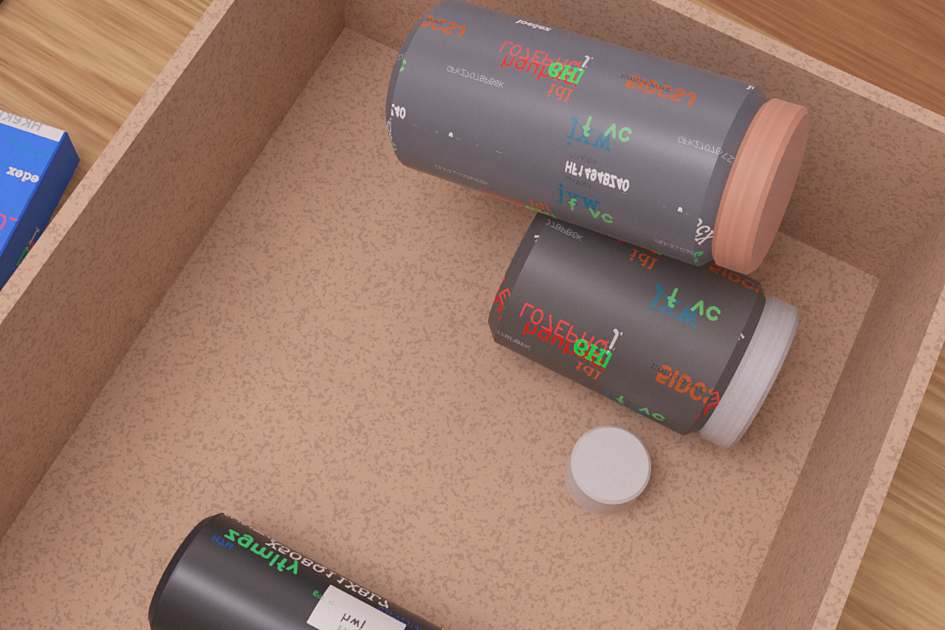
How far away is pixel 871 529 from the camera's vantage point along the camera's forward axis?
0.412 metres

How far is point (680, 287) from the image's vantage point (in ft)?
1.611

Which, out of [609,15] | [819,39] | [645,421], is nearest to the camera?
[609,15]

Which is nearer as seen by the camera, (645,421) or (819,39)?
(645,421)

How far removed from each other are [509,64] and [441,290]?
0.442 feet

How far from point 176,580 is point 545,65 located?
23.4cm

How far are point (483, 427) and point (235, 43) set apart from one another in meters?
0.192

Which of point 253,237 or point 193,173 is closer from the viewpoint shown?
point 193,173

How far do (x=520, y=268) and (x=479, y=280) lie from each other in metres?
0.072

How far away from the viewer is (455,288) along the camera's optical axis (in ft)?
1.846

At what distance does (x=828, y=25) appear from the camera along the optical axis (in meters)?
1.717

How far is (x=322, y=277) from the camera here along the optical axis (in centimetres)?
56.0

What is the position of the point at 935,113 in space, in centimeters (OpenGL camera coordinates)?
(17.9, 7.8, -47.7)

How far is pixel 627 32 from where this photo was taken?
0.512 m

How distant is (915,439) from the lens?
1.816 feet

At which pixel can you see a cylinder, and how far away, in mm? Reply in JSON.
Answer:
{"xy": [607, 470], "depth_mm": 512}

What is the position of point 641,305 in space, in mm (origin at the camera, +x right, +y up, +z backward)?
(67, 4, -488)

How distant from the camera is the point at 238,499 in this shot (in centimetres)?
51.9
